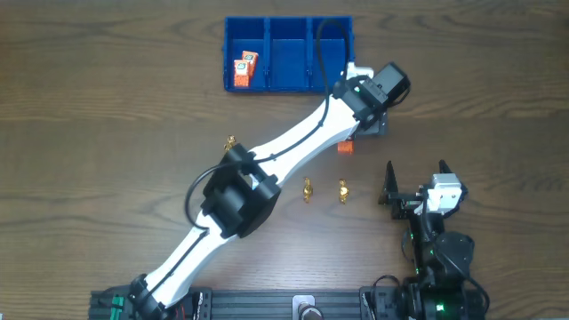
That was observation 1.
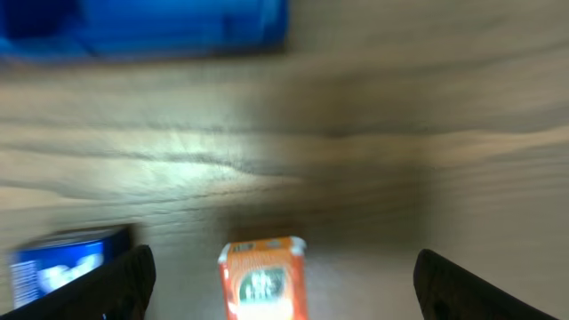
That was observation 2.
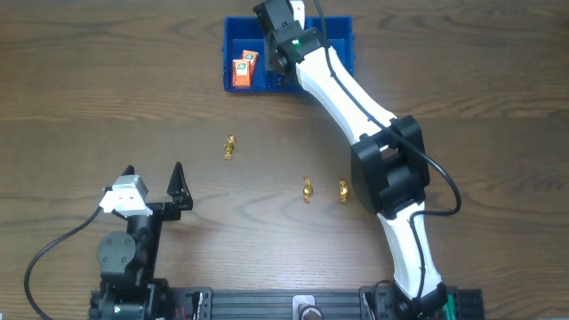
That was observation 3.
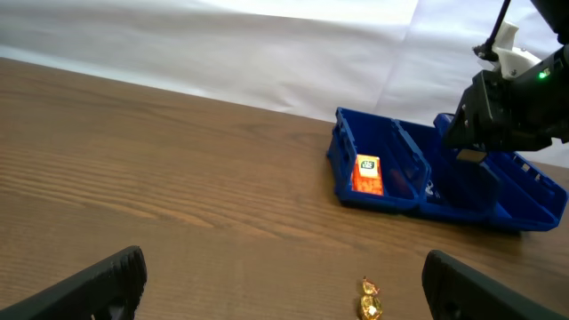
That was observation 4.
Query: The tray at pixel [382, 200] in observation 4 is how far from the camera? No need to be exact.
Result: Its depth is about 37 cm.
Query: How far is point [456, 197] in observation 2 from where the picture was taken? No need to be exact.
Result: 15 cm, roughly.
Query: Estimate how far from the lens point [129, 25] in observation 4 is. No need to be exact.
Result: Roughly 53 cm from the viewpoint.
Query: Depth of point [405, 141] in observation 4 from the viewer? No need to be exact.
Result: I'd say 41 cm.
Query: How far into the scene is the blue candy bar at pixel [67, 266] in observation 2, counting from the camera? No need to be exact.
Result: I'd estimate 12 cm.
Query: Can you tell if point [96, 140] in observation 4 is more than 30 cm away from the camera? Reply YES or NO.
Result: YES
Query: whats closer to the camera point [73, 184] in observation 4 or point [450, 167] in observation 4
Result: Looks like point [73, 184] in observation 4.
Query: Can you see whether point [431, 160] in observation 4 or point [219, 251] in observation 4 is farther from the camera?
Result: Point [431, 160] in observation 4 is the more distant one.
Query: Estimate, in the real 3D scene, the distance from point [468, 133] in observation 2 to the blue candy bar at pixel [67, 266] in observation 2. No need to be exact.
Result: About 20 cm.
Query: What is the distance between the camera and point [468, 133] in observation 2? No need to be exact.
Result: Point [468, 133] in observation 2 sits about 15 cm away.
